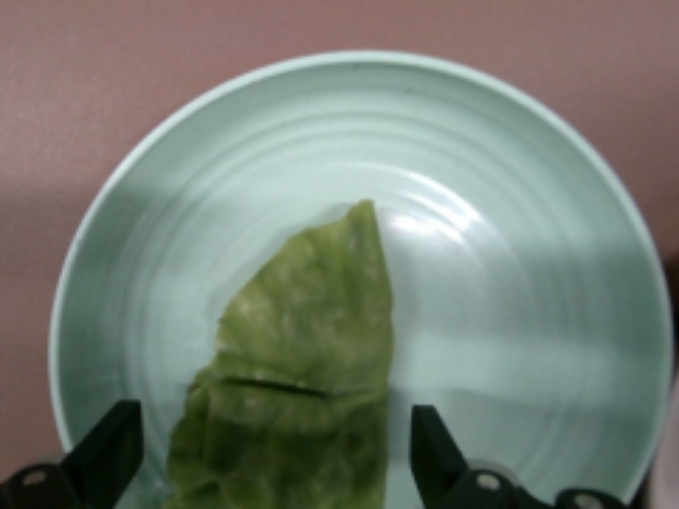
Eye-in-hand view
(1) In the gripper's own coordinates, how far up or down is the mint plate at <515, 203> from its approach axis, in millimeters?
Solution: 80mm up
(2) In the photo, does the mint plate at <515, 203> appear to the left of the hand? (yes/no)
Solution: no
